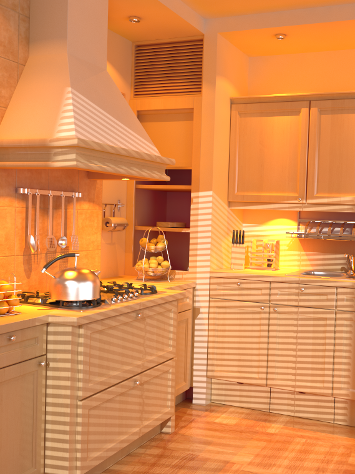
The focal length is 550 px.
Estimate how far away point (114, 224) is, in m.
3.811
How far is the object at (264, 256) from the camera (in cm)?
416.6
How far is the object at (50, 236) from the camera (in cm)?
309.0
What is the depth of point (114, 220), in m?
3.797
